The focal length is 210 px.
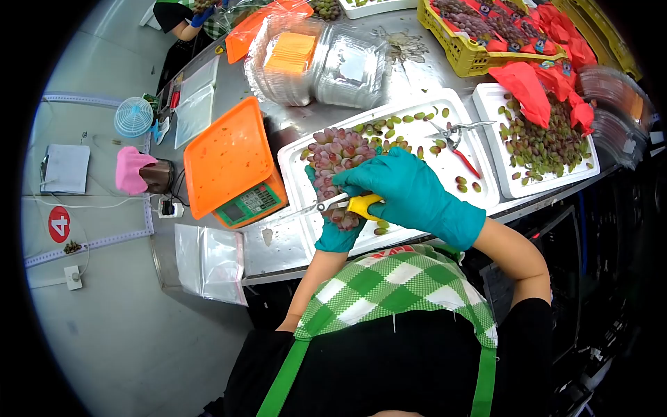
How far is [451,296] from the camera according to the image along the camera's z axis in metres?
0.15

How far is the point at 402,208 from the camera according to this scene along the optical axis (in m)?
0.20

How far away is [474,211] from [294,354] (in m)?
0.24

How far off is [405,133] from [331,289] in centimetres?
39.7

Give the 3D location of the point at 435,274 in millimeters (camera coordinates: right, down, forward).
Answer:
(88, 60, 195)

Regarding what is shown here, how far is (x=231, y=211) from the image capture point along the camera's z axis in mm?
520

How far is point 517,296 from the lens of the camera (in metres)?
0.20

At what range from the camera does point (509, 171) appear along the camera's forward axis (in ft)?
1.30

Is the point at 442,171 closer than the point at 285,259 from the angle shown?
Yes

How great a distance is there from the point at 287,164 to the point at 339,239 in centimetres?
27.9

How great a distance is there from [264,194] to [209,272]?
0.39m

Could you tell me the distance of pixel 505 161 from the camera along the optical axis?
1.299 feet

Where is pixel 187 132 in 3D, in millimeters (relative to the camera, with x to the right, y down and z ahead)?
(-664, -337, 652)

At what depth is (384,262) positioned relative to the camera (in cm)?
23.3

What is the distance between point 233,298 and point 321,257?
468 mm

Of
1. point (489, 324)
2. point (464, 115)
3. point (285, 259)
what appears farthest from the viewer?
point (285, 259)

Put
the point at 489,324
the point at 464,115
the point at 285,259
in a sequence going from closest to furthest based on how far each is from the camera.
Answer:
the point at 489,324, the point at 464,115, the point at 285,259

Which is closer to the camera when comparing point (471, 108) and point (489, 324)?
point (489, 324)

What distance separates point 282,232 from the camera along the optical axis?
21.96 inches

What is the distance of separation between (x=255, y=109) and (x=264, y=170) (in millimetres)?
163

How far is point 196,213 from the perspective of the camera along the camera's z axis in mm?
481

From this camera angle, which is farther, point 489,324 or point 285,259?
point 285,259

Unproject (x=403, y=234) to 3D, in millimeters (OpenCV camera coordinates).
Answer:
(116, 44, 440)
